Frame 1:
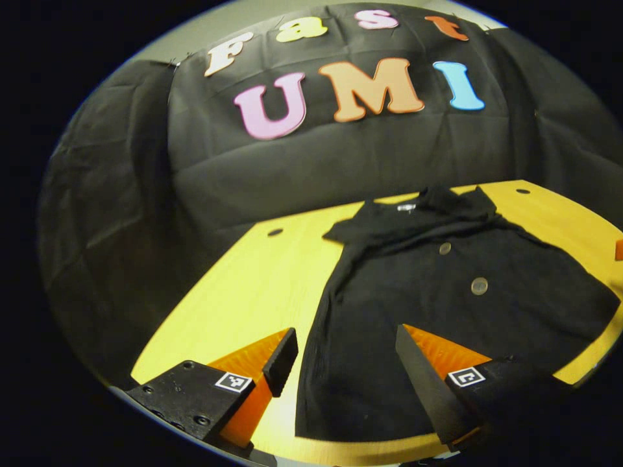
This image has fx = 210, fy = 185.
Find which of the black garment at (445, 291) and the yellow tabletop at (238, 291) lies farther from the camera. Looks like the yellow tabletop.
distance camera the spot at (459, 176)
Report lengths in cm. The camera is 60.2 cm from the spot at (459, 176).
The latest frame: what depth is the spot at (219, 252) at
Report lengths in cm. Somewhere near 91.0 cm.
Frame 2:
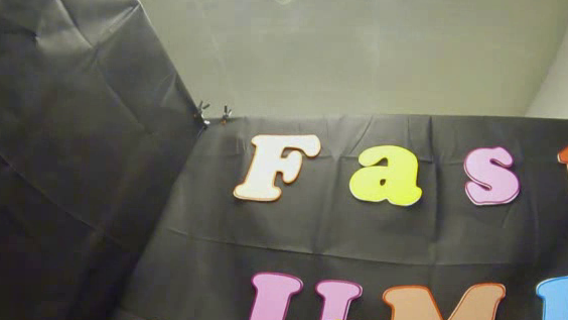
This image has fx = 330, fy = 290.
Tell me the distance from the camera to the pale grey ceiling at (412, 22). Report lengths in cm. Depth: 98.5 cm.
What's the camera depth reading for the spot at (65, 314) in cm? Depth: 58.9 cm.
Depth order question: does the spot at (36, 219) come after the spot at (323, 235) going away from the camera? no
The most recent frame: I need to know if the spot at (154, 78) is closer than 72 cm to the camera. no
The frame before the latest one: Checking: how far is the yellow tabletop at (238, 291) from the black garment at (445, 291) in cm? The distance is about 33.6 cm.
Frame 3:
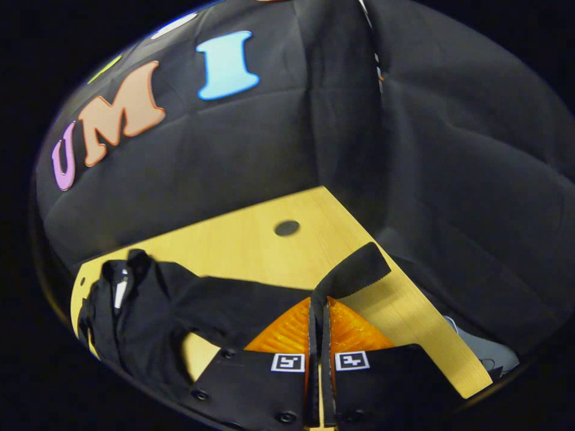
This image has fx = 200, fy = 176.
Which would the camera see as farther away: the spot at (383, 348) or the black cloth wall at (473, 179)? The black cloth wall at (473, 179) is the more distant one.
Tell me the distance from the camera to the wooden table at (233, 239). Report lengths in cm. The wooden table at (233, 239) sits about 42.4 cm away.
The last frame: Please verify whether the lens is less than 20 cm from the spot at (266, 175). no
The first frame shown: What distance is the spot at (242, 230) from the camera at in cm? About 84.5 cm.
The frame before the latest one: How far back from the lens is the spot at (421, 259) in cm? It's 74.1 cm away.
